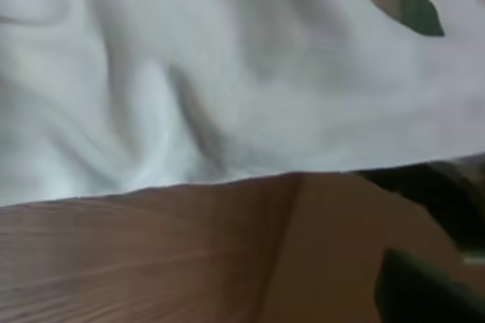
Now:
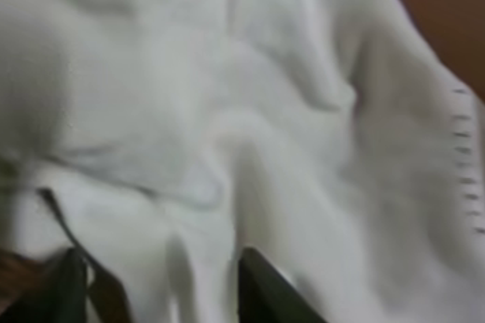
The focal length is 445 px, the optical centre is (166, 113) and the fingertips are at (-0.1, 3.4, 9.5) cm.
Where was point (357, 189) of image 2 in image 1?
out of view
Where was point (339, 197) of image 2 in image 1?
out of view
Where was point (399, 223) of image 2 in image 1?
out of view
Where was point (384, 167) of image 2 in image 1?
out of view
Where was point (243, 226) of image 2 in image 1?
[110, 33]
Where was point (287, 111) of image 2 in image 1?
out of view
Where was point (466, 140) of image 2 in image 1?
out of view
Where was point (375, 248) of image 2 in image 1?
[243, 25]
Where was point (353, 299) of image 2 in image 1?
[226, 80]
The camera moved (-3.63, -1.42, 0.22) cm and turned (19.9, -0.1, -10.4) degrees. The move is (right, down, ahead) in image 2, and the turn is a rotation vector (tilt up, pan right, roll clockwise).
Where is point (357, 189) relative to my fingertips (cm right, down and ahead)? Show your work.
Match in image 1: out of view, so can't triangulate
Depth ~ 13.4 cm
Right of the camera = (x - centre x) * depth / focal length = (357 - 166) * 13.4 / 445 = 5.8 cm
Down from the camera = (y - centre y) * depth / focal length = (189 - 113) * 13.4 / 445 = 2.3 cm
From the fingertips = (right, down, depth) - fingertips = (5.8, 2.3, 13.4) - (-0.1, 3.4, 9.5) = (5.9, -1.1, 3.9) cm
Would the fingertips close on that exact spot? no
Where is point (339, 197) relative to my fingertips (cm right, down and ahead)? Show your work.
Match in image 1: out of view, so can't triangulate
Depth ~ 13.3 cm
Right of the camera = (x - centre x) * depth / focal length = (339 - 166) * 13.3 / 445 = 5.2 cm
Down from the camera = (y - centre y) * depth / focal length = (197 - 113) * 13.3 / 445 = 2.5 cm
From the fingertips = (right, down, depth) - fingertips = (5.2, 2.5, 13.3) - (-0.1, 3.4, 9.5) = (5.3, -0.9, 3.8) cm
Would the fingertips close on that exact spot? no
